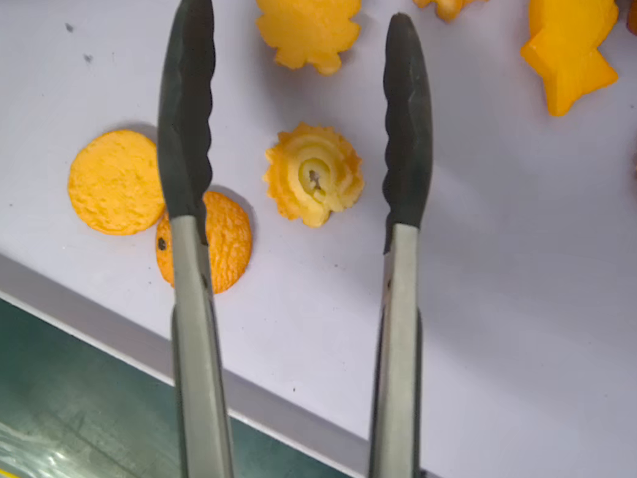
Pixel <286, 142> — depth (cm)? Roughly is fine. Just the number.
18
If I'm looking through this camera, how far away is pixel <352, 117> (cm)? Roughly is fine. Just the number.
19
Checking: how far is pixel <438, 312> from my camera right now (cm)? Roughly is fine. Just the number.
19
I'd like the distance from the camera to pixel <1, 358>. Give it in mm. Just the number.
176
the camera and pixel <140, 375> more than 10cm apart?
yes
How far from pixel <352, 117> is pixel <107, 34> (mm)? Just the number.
114
